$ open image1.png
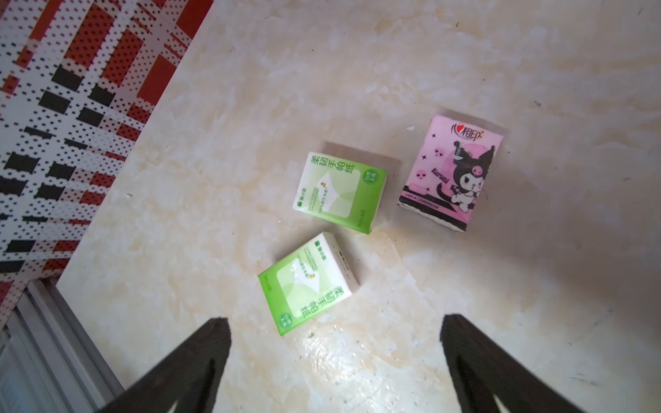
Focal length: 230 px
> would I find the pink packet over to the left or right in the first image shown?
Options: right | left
right
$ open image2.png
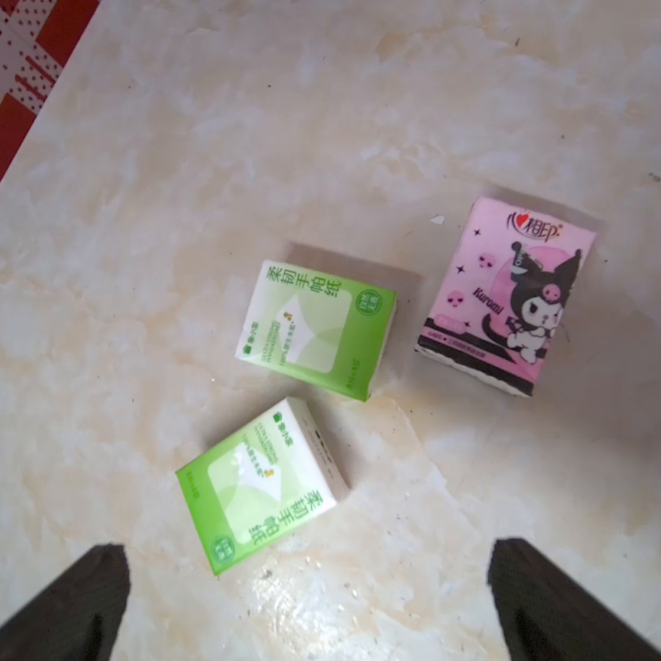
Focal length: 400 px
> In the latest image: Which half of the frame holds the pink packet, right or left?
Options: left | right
right
